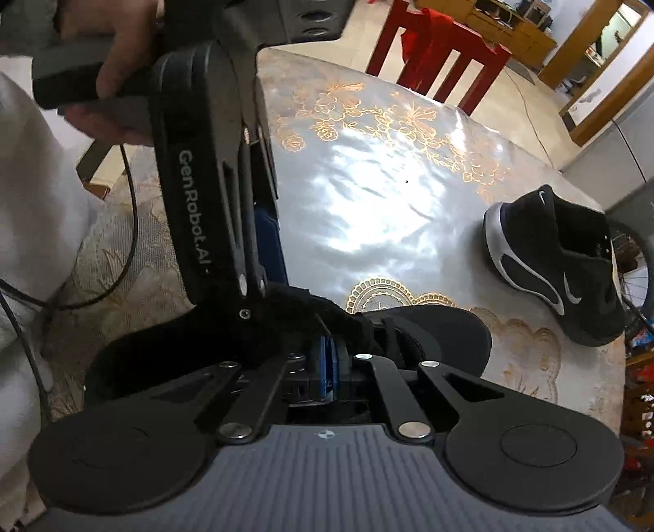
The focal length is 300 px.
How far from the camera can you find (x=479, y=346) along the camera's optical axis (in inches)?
8.17

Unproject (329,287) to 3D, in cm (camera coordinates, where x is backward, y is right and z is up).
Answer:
(-26.8, 0.2, -1.8)

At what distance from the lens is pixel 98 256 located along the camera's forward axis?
229 millimetres

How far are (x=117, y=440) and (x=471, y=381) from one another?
90mm

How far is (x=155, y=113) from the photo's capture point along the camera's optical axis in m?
0.067

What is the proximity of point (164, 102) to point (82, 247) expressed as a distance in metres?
0.254

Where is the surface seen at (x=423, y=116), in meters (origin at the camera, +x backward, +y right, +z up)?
(-0.383, 0.137, 0.215)

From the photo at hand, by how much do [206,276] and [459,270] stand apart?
0.279m

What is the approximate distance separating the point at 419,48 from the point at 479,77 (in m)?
0.206

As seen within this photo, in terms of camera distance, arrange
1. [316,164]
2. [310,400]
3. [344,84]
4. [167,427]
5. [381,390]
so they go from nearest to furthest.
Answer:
[167,427] → [381,390] → [310,400] → [316,164] → [344,84]

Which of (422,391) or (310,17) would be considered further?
(310,17)

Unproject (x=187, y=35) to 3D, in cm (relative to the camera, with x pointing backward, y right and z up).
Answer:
(-7.5, -4.8, 8.0)

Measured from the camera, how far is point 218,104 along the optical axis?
0.077 meters

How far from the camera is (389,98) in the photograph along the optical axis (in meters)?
0.381

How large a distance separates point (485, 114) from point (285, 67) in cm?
184.7

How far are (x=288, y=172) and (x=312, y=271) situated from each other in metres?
0.108

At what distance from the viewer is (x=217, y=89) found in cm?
7.6

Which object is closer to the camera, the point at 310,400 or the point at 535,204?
the point at 310,400

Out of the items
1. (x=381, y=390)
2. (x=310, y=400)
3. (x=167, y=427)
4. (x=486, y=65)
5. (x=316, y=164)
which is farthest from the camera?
(x=486, y=65)

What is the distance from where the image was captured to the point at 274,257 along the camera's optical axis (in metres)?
0.189

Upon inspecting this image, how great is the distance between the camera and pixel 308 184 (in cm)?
30.1

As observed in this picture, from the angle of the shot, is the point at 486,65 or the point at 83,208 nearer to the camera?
the point at 83,208

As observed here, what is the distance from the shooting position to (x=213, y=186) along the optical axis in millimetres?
78
